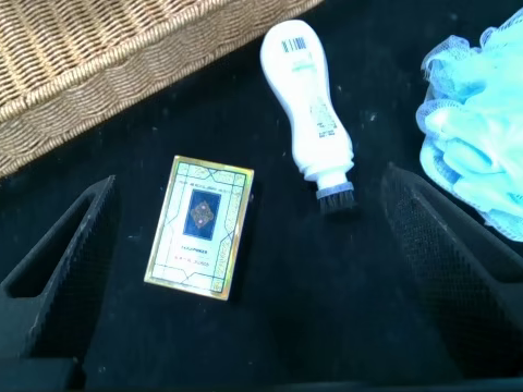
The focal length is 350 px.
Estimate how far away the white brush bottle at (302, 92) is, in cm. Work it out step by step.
Actual size ≈ 14.7 cm
Endpoints: (282, 23), (338, 210)
Size in pixels = √((338 - 282)² + (210 - 23)²) = 195 px
Depth = focal length · actual size / size in pixels = 350 · 14.7 / 195 = 26.4 cm
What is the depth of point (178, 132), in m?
0.292
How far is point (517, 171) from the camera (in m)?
0.200
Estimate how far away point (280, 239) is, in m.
0.269
